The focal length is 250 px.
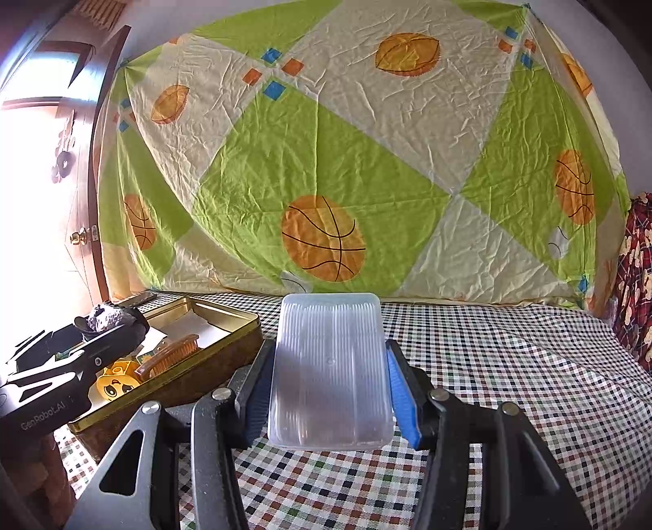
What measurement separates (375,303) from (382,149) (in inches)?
14.04

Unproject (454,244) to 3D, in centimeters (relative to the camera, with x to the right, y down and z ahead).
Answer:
(22.3, -6.4, 40.2)

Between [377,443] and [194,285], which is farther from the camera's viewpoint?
[194,285]

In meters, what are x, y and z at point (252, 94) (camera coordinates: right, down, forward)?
(-0.156, -0.379, 0.389)

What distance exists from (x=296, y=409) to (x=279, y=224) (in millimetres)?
404

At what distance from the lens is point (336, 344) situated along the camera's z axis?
0.373ft

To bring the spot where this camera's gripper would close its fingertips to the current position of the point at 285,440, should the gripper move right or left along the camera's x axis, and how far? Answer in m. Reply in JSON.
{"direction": "left", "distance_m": 0.019}

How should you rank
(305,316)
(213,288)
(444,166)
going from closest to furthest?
1. (305,316)
2. (444,166)
3. (213,288)

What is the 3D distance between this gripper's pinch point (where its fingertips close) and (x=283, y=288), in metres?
0.408

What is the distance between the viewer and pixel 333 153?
0.400 metres

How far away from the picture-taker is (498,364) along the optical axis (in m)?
0.259

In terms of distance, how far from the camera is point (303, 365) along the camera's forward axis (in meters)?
0.107

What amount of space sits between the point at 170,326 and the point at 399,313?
408 millimetres

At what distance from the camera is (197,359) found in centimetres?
22.9

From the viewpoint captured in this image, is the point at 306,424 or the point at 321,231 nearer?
the point at 306,424

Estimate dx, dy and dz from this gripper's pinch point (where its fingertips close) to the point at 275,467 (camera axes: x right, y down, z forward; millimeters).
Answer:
(-44, 113, 28)

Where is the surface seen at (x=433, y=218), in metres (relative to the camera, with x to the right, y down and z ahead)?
(0.181, -0.108, 0.398)

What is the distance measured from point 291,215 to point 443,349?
1.122 feet

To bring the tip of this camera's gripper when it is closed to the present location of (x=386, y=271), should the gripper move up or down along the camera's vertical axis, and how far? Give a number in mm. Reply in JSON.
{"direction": "up", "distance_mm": 53}

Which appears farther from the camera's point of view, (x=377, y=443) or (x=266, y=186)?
(x=266, y=186)

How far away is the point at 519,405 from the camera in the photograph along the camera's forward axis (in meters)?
0.183

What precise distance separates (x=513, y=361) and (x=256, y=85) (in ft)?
2.160

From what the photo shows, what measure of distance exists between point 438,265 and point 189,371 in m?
0.414

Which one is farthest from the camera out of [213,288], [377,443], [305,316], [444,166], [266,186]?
[213,288]

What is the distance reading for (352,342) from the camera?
114mm

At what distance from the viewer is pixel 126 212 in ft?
1.683

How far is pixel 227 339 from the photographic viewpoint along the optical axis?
26.9 centimetres
